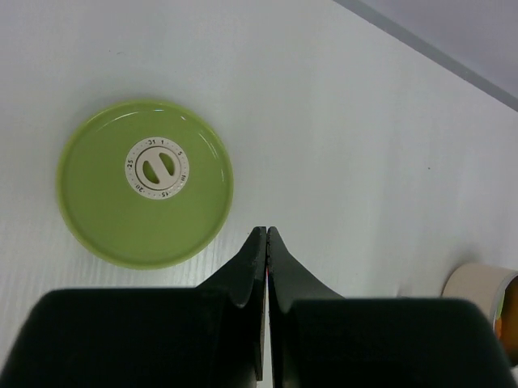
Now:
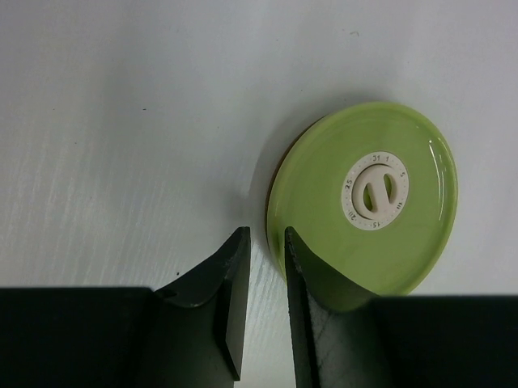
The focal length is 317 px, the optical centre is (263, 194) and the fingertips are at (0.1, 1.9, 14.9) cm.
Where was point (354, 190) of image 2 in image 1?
[137, 167]
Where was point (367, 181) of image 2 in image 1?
[144, 159]
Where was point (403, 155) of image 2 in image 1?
[176, 139]
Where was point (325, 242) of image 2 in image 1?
[118, 210]
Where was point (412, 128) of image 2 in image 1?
[179, 119]
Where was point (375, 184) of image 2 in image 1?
[151, 161]
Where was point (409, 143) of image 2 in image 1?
[180, 130]
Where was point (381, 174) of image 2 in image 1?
[156, 153]
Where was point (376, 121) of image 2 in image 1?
[144, 114]
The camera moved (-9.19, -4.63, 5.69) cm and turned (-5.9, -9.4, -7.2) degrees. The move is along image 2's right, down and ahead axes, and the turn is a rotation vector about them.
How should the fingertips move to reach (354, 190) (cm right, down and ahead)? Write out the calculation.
Match in image 1: (137, 167)
Lens distortion: small
Without the rotation = (137, 167) rotated by (5.9, 9.4, 7.2) degrees = (199, 124)
Shift in x = 199 - 354 = -155 px
Pixels from centre = 199 - 263 = -64 px
Depth = (focal length * move right - pixels from centre * move ahead) / shift = (317 * (-9.19) - (-64) * 5.69) / (-155) = (-2913.23 - (-364.16)) / (-155) = -2549.07 / (-155) = 16.4 cm
Right of the camera = (x - centre x) * depth / focal length = (354 - 263) * 16.4 / 317 = 4.7 cm
Down from the camera = (y - centre y) * depth / focal length = (190 - 194) * 16.4 / 317 = -0.2 cm
From the fingertips = (right, down, depth) - fingertips = (4.7, -0.2, 16.4) - (0.1, 1.9, 14.9) = (4.6, -2.1, 1.5) cm
Would the fingertips close on that exact spot? no
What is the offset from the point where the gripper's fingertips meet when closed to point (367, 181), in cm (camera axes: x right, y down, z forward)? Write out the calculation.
Match in image 1: (144, 159)
Lens distortion: small
Without the rotation = (144, 159) rotated by (5.9, 9.4, 7.2) degrees = (206, 117)
Shift in x = 206 - 367 = -161 px
Pixels from centre = 206 - 263 = -57 px
Depth = (focal length * move right - pixels from centre * move ahead) / shift = (317 * (-9.19) - (-57) * 5.69) / (-161) = (-2913.23 - (-324.33)) / (-161) = -2588.9 / (-161) = 16.1 cm
Right of the camera = (x - centre x) * depth / focal length = (367 - 263) * 16.1 / 317 = 5.3 cm
Down from the camera = (y - centre y) * depth / focal length = (181 - 194) * 16.1 / 317 = -0.7 cm
From the fingertips = (right, down, depth) - fingertips = (5.3, -0.7, 16.1) - (0.1, 1.9, 14.9) = (5.2, -2.6, 1.2) cm
Would the fingertips close on that exact spot? no
